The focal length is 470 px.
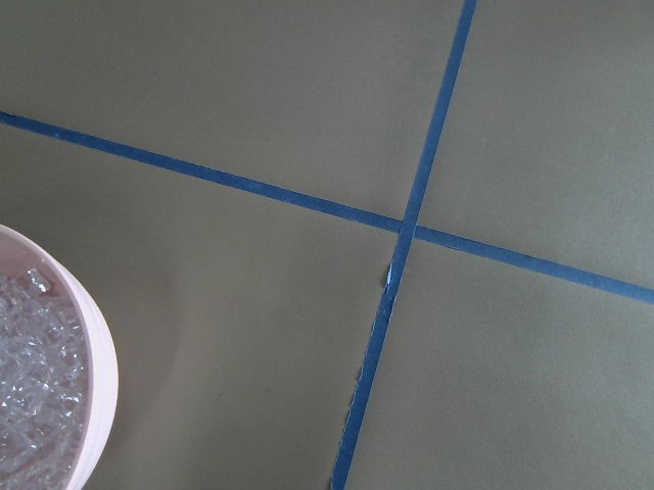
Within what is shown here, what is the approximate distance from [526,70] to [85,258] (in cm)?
37.4

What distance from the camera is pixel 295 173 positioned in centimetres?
36.5

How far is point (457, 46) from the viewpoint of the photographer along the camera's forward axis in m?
0.39

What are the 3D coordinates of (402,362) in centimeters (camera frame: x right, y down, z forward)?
(5.1, 8.3, 32.9)

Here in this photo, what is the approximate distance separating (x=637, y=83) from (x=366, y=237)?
0.825 ft

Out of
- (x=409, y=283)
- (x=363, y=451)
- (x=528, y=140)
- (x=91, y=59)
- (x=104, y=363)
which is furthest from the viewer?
(x=91, y=59)

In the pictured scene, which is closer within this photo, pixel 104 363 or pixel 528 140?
pixel 104 363

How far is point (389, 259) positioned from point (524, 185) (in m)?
0.12

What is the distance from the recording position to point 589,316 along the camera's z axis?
13.11 inches

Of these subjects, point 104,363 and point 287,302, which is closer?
point 104,363

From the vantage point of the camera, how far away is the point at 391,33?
0.39m

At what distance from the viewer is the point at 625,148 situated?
1.187 ft

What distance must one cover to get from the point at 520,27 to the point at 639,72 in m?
0.10

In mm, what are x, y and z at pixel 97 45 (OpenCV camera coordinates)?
(-195, -168, 399)

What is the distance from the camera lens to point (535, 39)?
387 millimetres

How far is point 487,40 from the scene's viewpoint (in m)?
0.39

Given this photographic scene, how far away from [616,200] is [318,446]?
11.07 inches

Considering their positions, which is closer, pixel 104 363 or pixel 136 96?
pixel 104 363

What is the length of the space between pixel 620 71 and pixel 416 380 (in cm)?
29.5

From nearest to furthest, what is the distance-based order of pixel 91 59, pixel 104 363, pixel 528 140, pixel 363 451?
pixel 104 363, pixel 363 451, pixel 528 140, pixel 91 59

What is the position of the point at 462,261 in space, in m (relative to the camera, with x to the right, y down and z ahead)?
(0.098, 0.013, 0.345)

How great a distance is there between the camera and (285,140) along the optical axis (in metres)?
0.37

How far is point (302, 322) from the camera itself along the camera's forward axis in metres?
0.34
